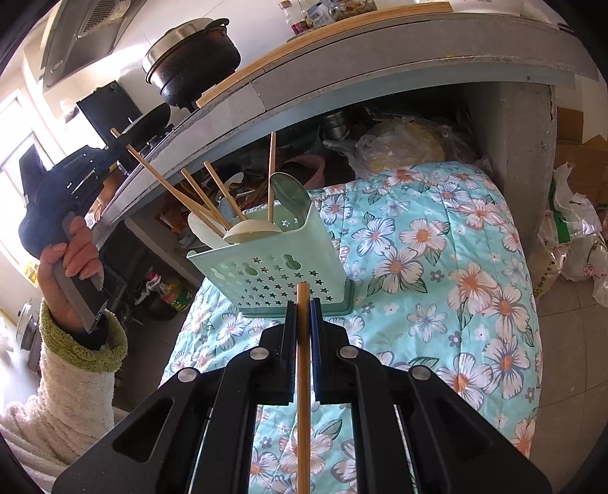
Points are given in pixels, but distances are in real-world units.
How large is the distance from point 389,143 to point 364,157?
2.91 inches

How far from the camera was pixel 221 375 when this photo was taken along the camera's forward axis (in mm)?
68

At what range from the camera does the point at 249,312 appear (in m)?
0.36

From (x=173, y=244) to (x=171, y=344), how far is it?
0.63 m

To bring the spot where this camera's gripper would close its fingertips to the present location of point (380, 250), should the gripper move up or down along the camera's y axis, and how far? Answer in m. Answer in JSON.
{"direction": "up", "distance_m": 0.038}

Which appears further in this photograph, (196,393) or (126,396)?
(126,396)

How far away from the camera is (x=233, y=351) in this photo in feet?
1.08

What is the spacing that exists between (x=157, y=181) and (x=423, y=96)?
2.589 ft

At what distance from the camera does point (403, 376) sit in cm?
6.6

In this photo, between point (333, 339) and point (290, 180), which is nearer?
point (333, 339)

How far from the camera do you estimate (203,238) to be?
0.33 metres

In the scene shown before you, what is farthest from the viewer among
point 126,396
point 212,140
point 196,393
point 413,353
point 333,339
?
point 126,396

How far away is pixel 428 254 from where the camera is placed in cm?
27.1

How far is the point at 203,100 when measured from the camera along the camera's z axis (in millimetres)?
326

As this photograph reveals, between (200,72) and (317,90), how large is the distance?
16.13 inches

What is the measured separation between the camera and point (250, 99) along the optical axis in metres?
0.30

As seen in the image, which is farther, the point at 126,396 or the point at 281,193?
the point at 126,396

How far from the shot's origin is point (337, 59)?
0.22m

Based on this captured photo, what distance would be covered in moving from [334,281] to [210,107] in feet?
1.14

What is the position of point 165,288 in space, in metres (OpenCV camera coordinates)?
(-0.744, 0.207, 1.114)

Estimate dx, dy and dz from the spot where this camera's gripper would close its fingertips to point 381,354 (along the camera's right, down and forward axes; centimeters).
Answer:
(8.6, 7.6, 9.7)

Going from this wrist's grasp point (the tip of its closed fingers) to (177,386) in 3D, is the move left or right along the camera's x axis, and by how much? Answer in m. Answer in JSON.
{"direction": "left", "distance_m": 0.040}

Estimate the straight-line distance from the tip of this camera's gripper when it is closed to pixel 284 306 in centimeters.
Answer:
19.1

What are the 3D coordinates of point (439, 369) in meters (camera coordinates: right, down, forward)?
(0.139, 0.119, 0.183)

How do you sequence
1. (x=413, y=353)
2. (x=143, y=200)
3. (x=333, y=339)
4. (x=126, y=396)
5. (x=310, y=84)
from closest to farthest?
(x=333, y=339)
(x=413, y=353)
(x=310, y=84)
(x=143, y=200)
(x=126, y=396)

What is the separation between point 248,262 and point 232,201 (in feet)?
0.29

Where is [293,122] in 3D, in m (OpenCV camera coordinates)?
(-0.015, -0.224, 0.363)
